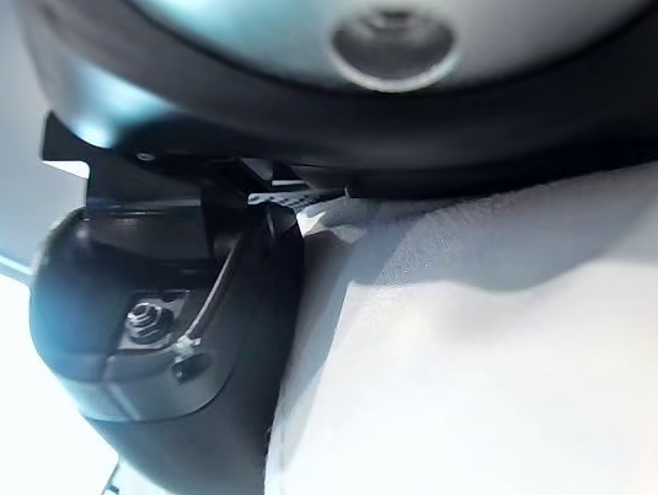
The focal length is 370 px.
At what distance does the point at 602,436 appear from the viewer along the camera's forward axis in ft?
0.132

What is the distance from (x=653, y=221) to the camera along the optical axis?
0.154 ft

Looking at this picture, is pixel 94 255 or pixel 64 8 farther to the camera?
pixel 94 255

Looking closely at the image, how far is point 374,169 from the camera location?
0.062 meters

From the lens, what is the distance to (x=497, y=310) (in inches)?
2.15

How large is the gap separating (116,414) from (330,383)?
0.121 ft

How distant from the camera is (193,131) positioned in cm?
5.5

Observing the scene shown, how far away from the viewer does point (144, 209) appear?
0.063 m

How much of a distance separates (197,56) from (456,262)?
1.93 inches

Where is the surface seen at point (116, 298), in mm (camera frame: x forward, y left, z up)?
(64, 35, -8)

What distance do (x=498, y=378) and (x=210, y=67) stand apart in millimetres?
56

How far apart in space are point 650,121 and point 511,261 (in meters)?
0.027

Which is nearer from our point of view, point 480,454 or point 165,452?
point 480,454

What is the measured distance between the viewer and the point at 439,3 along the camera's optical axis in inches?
1.60

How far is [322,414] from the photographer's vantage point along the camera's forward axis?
0.066 meters

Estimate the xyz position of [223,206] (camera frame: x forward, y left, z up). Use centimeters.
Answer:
(6.7, 1.8, 0.7)

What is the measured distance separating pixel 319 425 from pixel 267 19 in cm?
6.2

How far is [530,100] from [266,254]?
0.167 feet

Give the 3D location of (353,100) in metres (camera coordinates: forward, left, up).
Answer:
(0.051, -0.003, 0.020)

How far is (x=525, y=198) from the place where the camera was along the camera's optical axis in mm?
61
